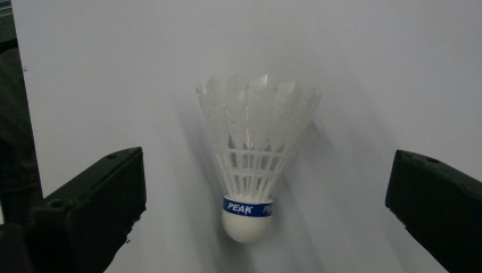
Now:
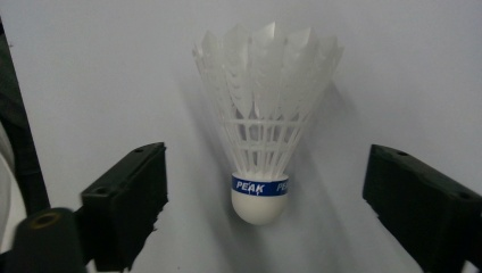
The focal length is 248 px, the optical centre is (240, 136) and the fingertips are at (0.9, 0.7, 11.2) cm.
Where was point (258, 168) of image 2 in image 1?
[247, 191]
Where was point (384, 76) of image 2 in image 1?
[356, 118]
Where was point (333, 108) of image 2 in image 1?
[312, 143]
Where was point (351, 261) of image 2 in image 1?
out of view
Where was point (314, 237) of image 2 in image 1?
[294, 256]
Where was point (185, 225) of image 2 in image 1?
[176, 243]
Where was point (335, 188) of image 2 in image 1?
[313, 213]
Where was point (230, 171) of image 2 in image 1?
[221, 194]
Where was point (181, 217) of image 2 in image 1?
[172, 235]
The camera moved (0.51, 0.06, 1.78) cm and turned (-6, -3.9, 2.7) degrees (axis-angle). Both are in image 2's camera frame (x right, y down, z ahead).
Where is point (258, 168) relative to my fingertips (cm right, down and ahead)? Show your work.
Match in image 1: (247, 191)
Lens distortion: small
Corrected for the turn = (247, 191) rotated by (6, 3.9, -2.7) degrees = (266, 164)
Shift in x = 266 - 258 = 8 px, too small to triangulate
Depth: about 10.3 cm
Right of the camera = (x - centre x) * depth / focal length = (258 - 240) * 10.3 / 248 = 0.7 cm
Down from the camera = (y - centre y) * depth / focal length = (168 - 136) * 10.3 / 248 = 1.3 cm
Offset = (right, down, depth) - fingertips = (0.7, 1.3, 10.3) - (0.9, 0.7, 11.2) = (-0.2, 0.6, -0.9) cm
Between the fingers? yes
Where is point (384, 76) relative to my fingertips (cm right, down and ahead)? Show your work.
Match in image 1: (356, 118)
Lens distortion: small
Corrected for the turn = (356, 118) rotated by (6, 3.9, -2.7) degrees = (378, 84)
Shift in y = 84 - 76 = 8 px, too small to triangulate
Depth: about 13.5 cm
Right of the camera = (x - centre x) * depth / focal length = (384 - 240) * 13.5 / 248 = 7.8 cm
Down from the camera = (y - centre y) * depth / focal length = (76 - 136) * 13.5 / 248 = -3.3 cm
Offset = (right, down, depth) - fingertips = (7.8, -3.3, 13.5) - (0.9, 0.7, 11.2) = (6.9, -4.0, 2.3) cm
Between the fingers? no
